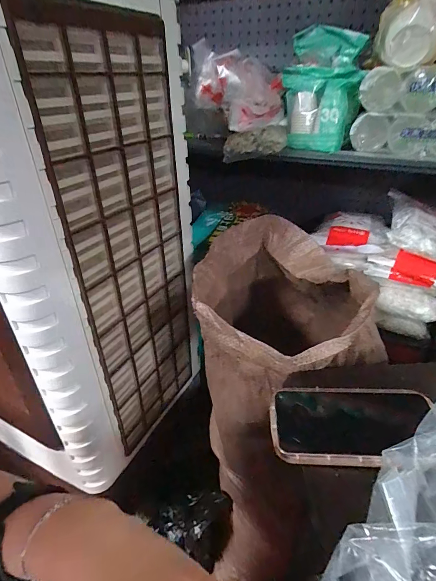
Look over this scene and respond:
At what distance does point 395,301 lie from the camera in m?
0.80

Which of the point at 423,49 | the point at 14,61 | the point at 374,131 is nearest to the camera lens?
the point at 14,61

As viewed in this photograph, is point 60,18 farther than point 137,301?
No

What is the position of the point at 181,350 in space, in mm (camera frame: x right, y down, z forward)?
(-91, 149, 826)

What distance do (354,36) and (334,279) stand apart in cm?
53.3

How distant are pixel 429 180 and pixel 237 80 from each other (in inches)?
21.98

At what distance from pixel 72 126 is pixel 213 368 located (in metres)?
0.39

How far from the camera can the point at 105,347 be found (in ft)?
1.88

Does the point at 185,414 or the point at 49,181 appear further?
the point at 185,414

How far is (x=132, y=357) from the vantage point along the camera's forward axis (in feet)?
2.14

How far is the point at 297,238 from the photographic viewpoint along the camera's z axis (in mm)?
684

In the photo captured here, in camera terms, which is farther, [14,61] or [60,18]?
[60,18]

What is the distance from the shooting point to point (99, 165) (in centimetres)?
47.3

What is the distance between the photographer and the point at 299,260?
2.135 feet

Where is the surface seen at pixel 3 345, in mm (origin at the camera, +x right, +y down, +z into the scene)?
(-314, 80, 489)

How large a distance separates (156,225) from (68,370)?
0.943ft

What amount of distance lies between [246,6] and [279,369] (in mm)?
931

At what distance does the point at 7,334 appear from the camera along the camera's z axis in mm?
469

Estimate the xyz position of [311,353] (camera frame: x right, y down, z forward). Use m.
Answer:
(0.107, 0.072, 0.382)

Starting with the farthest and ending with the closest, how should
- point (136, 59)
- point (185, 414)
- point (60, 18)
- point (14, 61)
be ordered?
1. point (185, 414)
2. point (136, 59)
3. point (60, 18)
4. point (14, 61)

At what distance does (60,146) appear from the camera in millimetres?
415

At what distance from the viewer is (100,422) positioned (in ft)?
1.99

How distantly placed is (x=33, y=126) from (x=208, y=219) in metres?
0.63
